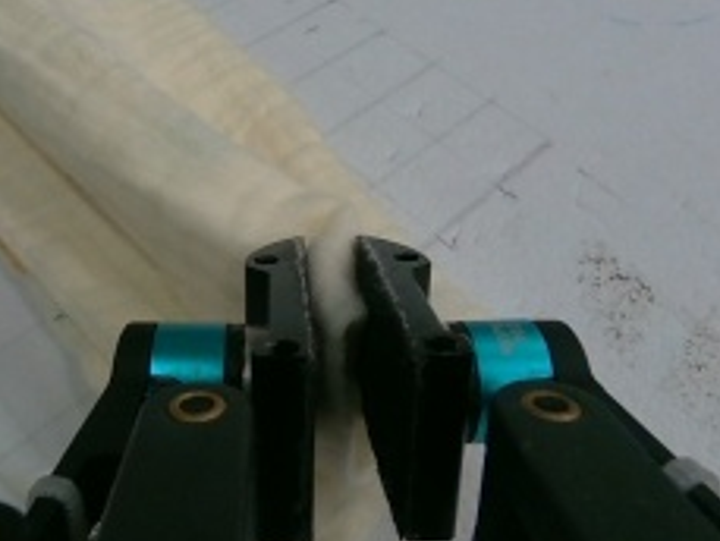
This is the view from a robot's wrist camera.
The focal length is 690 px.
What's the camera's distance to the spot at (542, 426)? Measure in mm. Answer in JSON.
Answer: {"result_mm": 68}
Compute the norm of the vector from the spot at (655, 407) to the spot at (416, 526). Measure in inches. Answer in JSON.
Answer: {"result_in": 3.3}
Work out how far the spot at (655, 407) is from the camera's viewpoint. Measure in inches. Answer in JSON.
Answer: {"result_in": 5.8}
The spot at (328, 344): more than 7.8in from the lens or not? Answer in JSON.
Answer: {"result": false}
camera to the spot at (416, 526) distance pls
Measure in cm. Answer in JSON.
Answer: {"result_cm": 8.0}
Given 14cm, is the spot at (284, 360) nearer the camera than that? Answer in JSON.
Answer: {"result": true}
